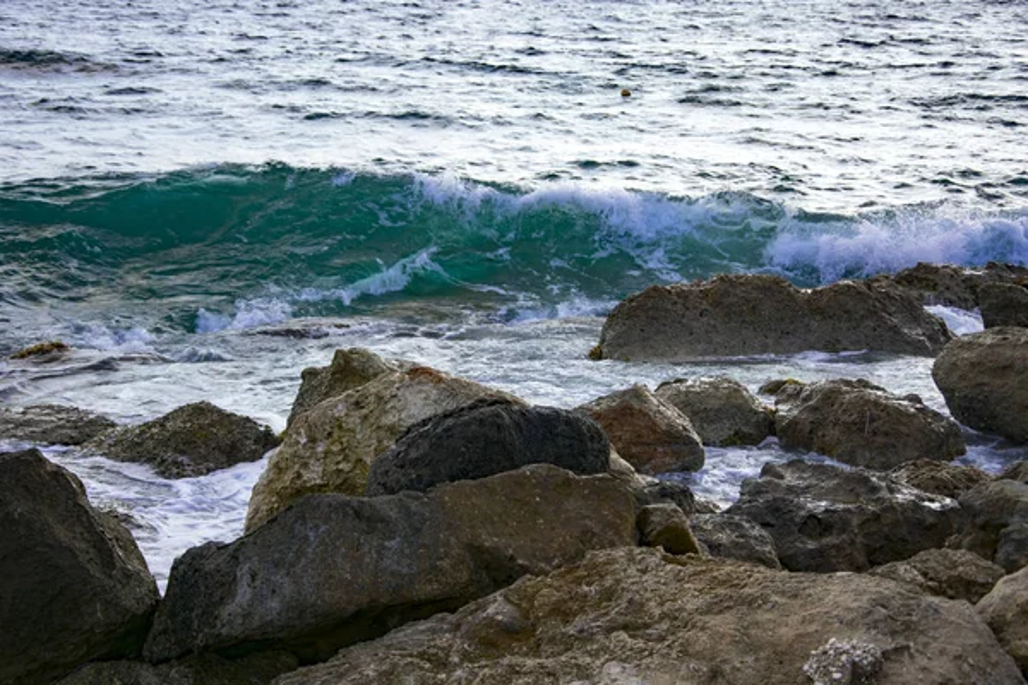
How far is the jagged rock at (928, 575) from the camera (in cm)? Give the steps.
Endpoints: (873, 568), (986, 594)
Actual size ≈ 30.2 cm
Size in the image = √((986 − 873)² + (594 − 568)²) = 116 px
Focal length ≈ 1280 px
Depth = focal length × actual size ÷ size in the image = 1280 × 30.2 ÷ 116 = 333.2 cm
